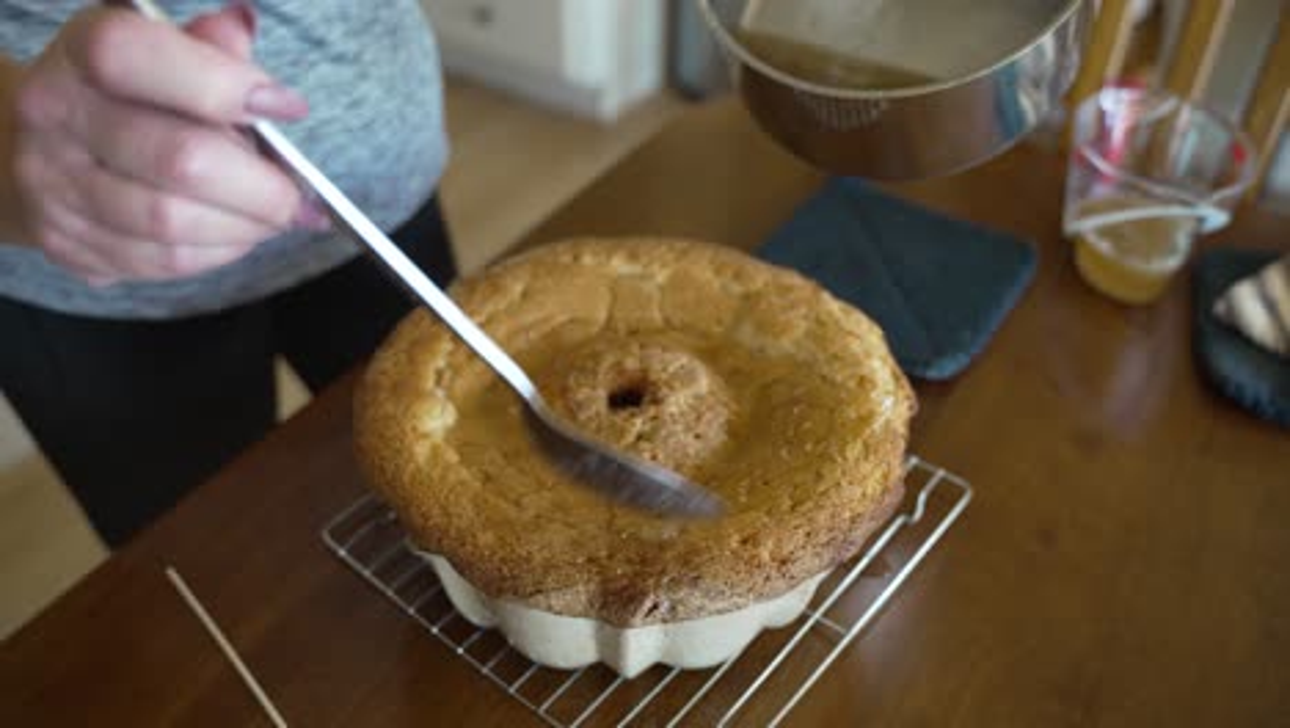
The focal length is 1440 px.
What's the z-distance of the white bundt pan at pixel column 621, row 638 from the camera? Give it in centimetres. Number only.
64.9
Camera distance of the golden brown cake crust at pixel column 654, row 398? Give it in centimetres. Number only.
69.1
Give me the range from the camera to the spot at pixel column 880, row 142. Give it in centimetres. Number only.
64.7
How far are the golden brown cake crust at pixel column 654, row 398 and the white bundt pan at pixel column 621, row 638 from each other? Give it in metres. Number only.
0.116
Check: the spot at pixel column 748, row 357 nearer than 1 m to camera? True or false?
True
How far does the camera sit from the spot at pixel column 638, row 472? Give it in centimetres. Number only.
65.0
